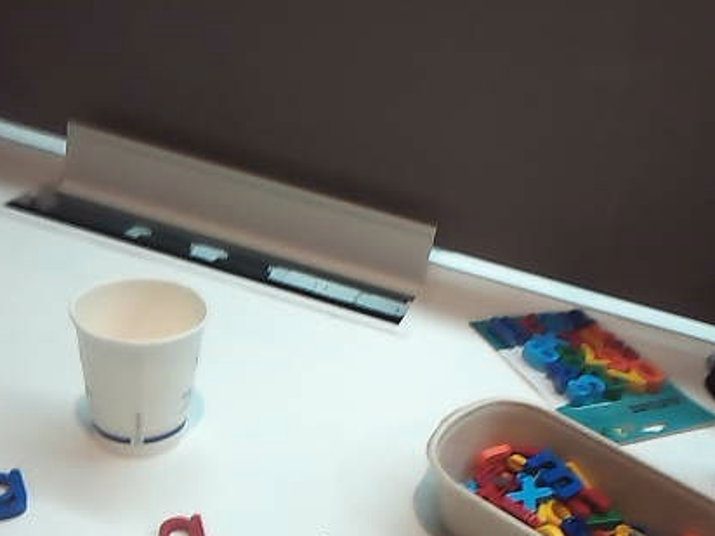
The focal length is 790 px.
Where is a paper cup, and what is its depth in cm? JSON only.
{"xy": [139, 326], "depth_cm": 47.8}
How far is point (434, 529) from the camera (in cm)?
45.8
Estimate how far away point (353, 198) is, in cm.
75.7
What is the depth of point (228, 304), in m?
0.633
